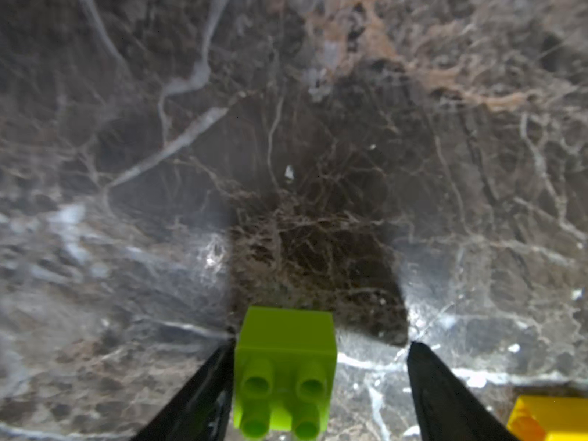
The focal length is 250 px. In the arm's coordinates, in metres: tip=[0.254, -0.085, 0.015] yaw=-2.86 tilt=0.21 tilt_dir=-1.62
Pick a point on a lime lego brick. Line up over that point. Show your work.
Lime lego brick: pixel (284, 373)
Where the gripper would land: (318, 354)
Error right in the image ≈ -0.012 m
Error up in the image ≈ 0.010 m (measured parallel to the ground, though from here the point appears below the landing spot)
Image right, in the arm's axes = (cos(yaw), sin(yaw)) = (cos(-2.86), sin(-2.86)) = (-0.961, -0.278)
Image up, in the arm's axes = (-sin(yaw), cos(yaw)) = (0.278, -0.961)
Move = error right × image right + error up × image up = -0.012 × (-0.961, -0.278) + 0.010 × (0.278, -0.961) = (0.014, -0.006) m
Target = tip + move = (0.254, -0.085) + (0.014, -0.006) = (0.268, -0.091) m
Length of the move = √(0.014² + (-0.006)²) = 0.015 m
Lined up to begin with (within 0.02 m)? 0.015 < 0.02, so yes
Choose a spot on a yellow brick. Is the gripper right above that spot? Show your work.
Yellow brick: pixel (567, 420)
Where the gripper would land: (318, 354)
Error right in the image ≈ 0.103 m
Error up in the image ≈ -0.031 m
Image right, in the arm's axes = (cos(yaw), sin(yaw)) = (cos(-2.86), sin(-2.86)) = (-0.961, -0.278)
Image up, in the arm's axes = (-sin(yaw), cos(yaw)) = (0.278, -0.961)
Move = error right × image right + error up × image up = 0.103 × (-0.961, -0.278) + (-0.031) × (0.278, -0.961) = (-0.108, 0.001) m
Target = tip + move = (0.254, -0.085) + (-0.108, 0.001) = (0.146, -0.084) m
Length of the move = √((-0.108)² + 0.001²) = 0.108 m
Lined up (within 0.02 m)? 0.108 ≥ 0.02, so no
